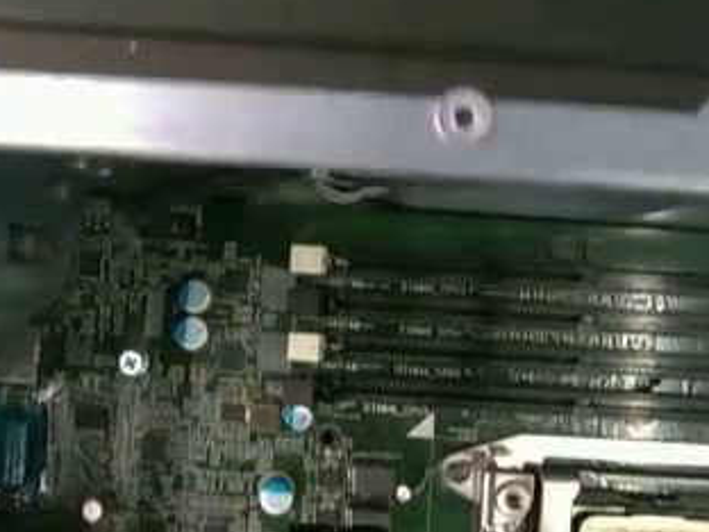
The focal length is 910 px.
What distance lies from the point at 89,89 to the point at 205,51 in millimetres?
10

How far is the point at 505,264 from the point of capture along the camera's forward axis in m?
0.228

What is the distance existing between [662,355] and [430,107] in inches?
6.81

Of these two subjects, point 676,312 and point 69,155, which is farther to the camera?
point 676,312

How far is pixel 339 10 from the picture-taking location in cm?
7.5

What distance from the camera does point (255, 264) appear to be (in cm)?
22.4

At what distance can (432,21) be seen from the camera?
7.6 cm

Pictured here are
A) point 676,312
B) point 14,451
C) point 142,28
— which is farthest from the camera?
point 676,312

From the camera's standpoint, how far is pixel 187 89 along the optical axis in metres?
0.075

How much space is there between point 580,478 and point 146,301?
0.114m

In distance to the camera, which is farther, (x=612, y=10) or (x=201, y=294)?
(x=201, y=294)

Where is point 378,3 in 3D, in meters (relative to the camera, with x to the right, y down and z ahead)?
(0.002, -0.022, 0.076)

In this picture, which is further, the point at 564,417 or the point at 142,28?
the point at 564,417

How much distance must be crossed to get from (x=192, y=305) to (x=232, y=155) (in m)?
0.142

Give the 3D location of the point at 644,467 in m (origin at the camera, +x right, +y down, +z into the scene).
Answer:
(0.070, 0.049, 0.230)

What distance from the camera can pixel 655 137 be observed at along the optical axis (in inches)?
3.12

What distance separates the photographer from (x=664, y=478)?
0.754 ft

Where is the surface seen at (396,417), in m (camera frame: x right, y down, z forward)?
(0.010, 0.037, 0.227)

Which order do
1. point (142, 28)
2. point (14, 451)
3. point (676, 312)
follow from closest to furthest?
1. point (142, 28)
2. point (14, 451)
3. point (676, 312)

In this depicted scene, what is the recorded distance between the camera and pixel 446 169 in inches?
3.07

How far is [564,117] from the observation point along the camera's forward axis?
78mm

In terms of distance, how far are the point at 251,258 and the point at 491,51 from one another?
0.499 feet
